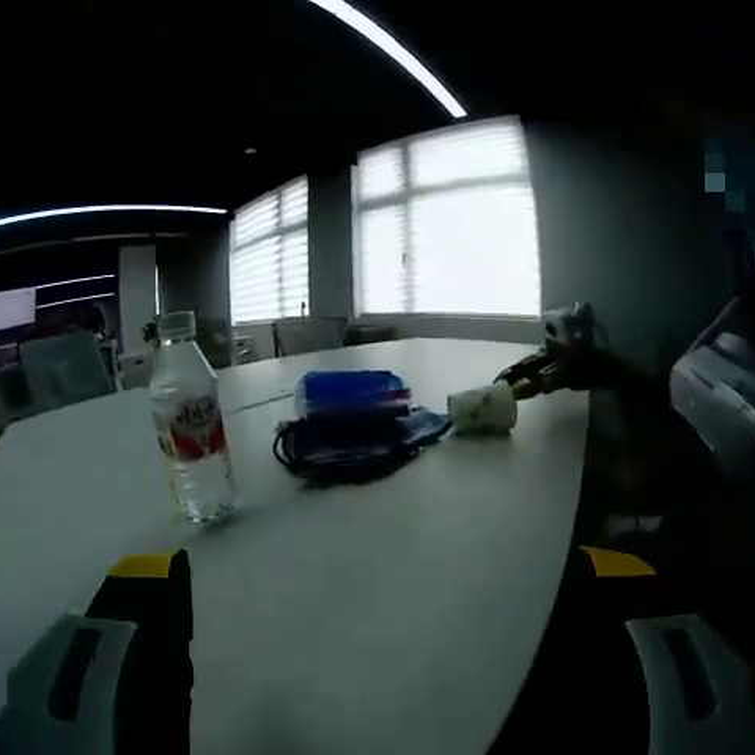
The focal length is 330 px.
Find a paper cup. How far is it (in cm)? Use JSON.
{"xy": [483, 408], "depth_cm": 43.1}
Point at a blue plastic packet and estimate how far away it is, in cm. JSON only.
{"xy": [353, 392], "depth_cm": 41.8}
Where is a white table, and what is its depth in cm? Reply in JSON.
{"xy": [411, 598], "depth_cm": 17.9}
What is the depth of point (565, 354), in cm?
45.6
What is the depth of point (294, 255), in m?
3.468
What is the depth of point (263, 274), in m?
3.834
